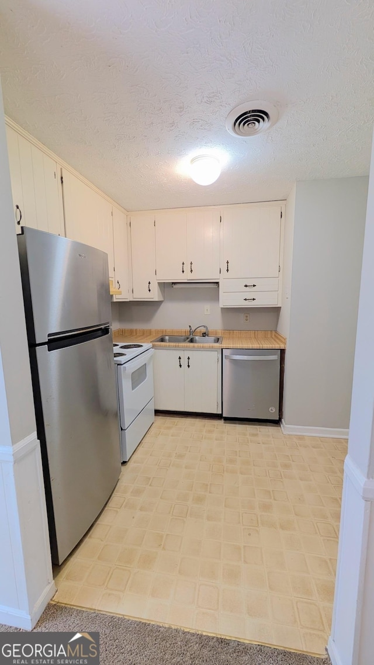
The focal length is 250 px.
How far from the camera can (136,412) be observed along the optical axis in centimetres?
229

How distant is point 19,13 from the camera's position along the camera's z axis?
871 mm

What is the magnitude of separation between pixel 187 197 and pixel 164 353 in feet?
5.44

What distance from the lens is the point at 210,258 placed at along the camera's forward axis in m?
2.91

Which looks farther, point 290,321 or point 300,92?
point 290,321

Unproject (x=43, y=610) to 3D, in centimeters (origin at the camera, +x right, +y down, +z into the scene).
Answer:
(-62, 121, 110)

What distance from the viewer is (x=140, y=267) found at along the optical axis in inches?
121

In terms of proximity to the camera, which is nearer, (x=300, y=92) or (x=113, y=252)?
(x=300, y=92)

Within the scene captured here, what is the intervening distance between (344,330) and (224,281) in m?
1.30

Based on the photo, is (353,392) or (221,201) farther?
(221,201)

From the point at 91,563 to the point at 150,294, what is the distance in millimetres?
2433

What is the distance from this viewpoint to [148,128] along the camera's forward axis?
1479 millimetres

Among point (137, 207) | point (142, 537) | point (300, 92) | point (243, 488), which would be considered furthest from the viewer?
point (137, 207)

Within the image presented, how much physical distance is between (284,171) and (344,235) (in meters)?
0.78

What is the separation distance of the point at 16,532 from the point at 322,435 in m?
2.54

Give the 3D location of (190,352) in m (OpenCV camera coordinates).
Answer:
(0.04, 0.22, 2.79)

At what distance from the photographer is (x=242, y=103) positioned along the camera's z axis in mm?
1304

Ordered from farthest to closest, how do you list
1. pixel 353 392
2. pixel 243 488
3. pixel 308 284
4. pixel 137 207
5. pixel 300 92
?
pixel 137 207
pixel 308 284
pixel 243 488
pixel 300 92
pixel 353 392

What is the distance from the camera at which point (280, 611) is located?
43.7 inches

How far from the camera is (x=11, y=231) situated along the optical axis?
3.13 feet

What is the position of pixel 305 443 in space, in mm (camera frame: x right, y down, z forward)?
(1134, 1056, 2416)

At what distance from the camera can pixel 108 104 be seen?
1302 millimetres

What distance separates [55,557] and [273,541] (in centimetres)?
116
